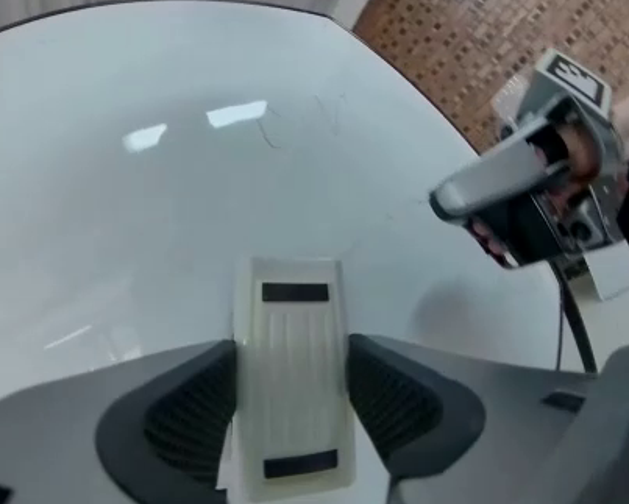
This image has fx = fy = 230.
Prompt: Can you measure point (353,325) to point (163,178) (centimeters)? Leave out the unit.
Response: 18.2

Prompt: Distance of point (128,330) from the lens (centimeters)? Leave out the unit.
Response: 11.3

Prompt: Is point (353,325) nearer to the point the photo was taken from than point (339,39)?
Response: Yes.

Prompt: Point (426,67) or point (163,178): which one is nearer the camera?
Response: point (163,178)

Prompt: If I'm looking through this camera, how far away is point (92,153) (centimeters)? Leave out the unit.
Response: 12.9

